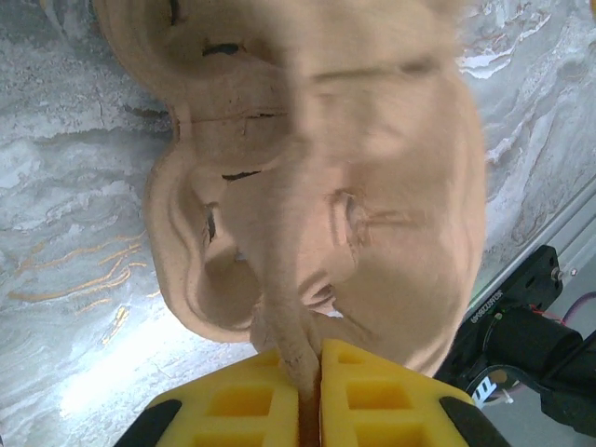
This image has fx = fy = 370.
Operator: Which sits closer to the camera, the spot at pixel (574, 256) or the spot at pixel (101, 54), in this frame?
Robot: The spot at pixel (101, 54).
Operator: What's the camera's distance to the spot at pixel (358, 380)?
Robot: Around 2.7in.
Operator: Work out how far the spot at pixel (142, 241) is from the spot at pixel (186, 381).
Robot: Around 3.7in.
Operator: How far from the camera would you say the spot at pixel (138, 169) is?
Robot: Around 7.3in.
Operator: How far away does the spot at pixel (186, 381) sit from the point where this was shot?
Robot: Around 8.8in.
